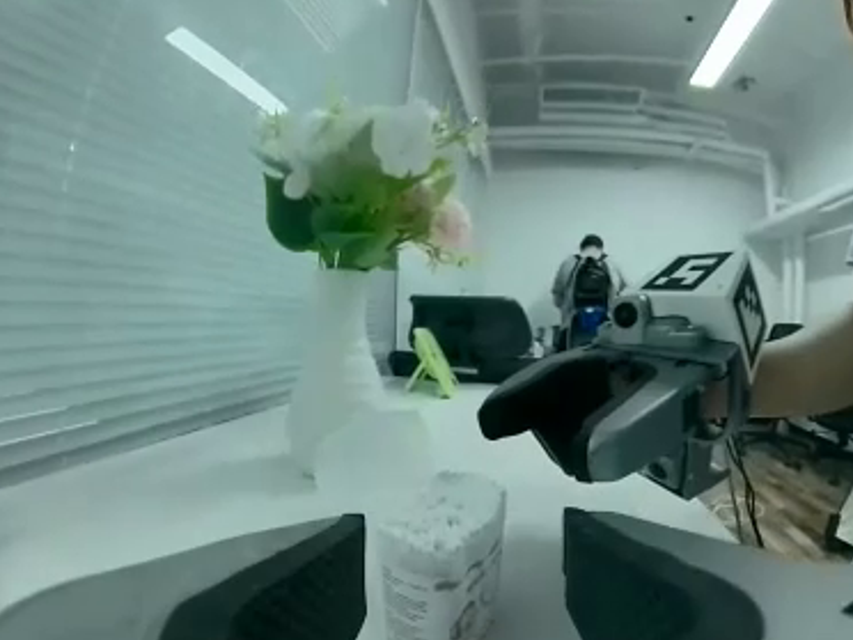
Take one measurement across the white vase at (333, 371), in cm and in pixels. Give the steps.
Actual size ≈ 8.1 cm
Edge pixels: (301, 365), (382, 381)
Apparent size = √((382 - 301)² + (381 - 365)²) = 83 px
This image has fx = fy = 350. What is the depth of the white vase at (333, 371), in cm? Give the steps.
Depth = focal length · actual size / apparent size = 350 · 8.1 / 83 = 34.2 cm
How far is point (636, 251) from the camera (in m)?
2.968
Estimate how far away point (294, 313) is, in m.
0.664
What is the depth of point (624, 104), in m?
2.333
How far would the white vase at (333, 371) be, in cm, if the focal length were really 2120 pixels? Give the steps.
Depth = focal length · actual size / apparent size = 2120 · 8.1 / 83 = 206.9 cm
